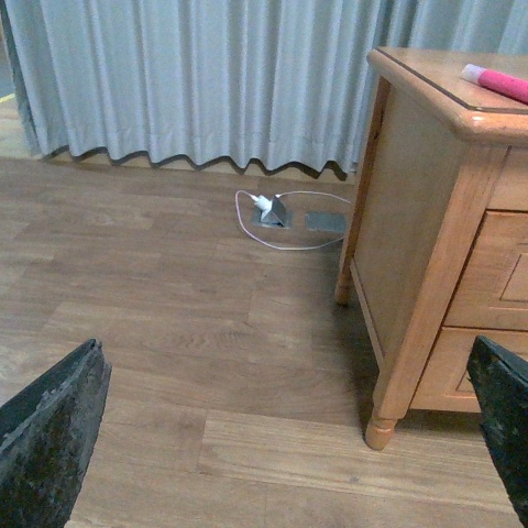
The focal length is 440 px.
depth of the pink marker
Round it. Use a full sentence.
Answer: In camera coordinates, the pink marker has a depth of 40 cm.
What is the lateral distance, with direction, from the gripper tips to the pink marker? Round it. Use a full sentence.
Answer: The left/right displacement of the pink marker relative to the tool tip is 25 cm to the right.
